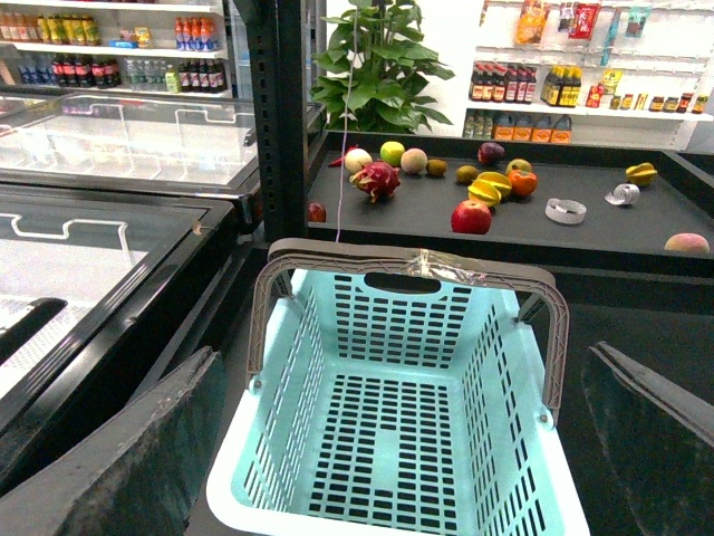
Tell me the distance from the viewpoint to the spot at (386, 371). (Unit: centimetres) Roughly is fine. Maybe 72 cm.
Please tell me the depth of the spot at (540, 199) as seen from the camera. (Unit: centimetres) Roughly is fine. 135 cm from the camera.
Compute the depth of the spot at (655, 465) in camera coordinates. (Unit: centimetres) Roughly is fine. Maybe 8 cm.
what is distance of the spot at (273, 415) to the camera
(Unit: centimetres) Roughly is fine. I'd estimate 46 cm.
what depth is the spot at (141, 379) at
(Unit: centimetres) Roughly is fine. The depth is 59 cm.
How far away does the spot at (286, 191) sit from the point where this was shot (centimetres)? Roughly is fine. Looks like 87 cm.
